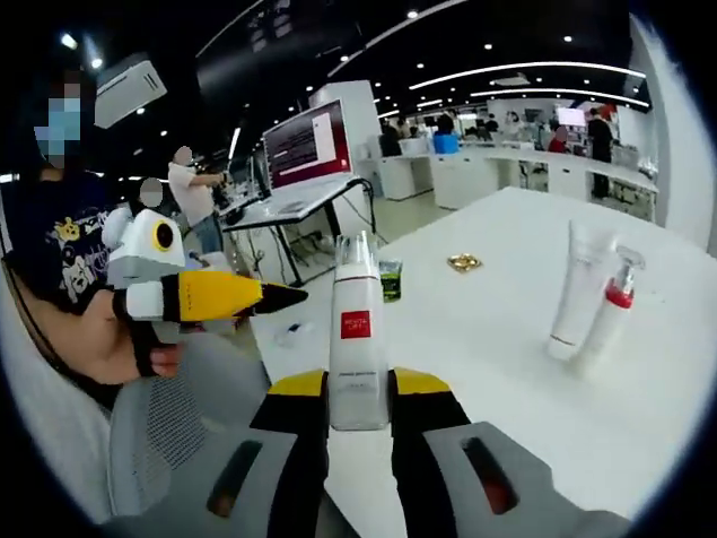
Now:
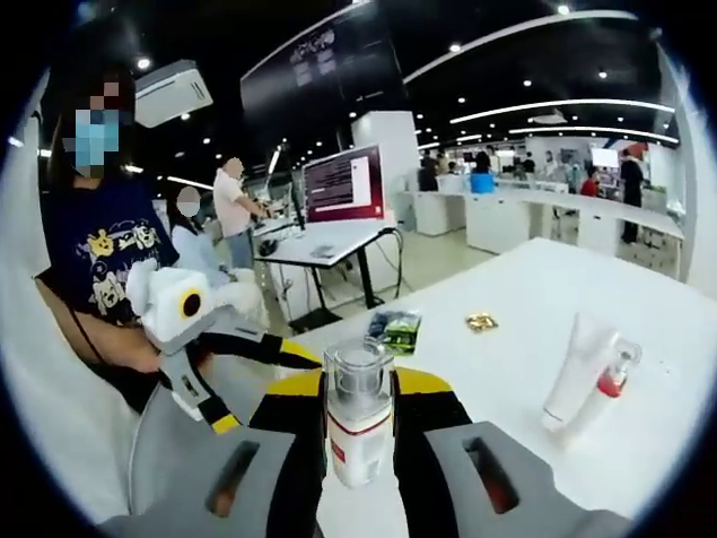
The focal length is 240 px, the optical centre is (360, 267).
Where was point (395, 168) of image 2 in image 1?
[356, 138]
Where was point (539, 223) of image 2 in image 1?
[507, 179]
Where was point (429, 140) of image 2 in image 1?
[389, 108]
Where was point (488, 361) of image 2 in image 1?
[479, 297]
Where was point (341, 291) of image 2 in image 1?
[314, 260]
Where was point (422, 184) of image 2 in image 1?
[385, 150]
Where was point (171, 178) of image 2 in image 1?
[131, 177]
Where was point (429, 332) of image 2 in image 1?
[412, 278]
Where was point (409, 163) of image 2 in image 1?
[369, 131]
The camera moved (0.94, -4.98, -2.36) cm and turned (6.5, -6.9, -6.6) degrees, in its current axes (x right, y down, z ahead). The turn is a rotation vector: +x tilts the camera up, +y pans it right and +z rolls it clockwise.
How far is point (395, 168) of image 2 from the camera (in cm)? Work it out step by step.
Same point in image 1: (356, 138)
Lens distortion: too large to triangulate
Depth ≈ 442.2 cm
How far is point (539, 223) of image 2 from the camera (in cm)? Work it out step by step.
Same point in image 1: (507, 179)
Lens distortion: too large to triangulate
Depth ≈ 254.6 cm
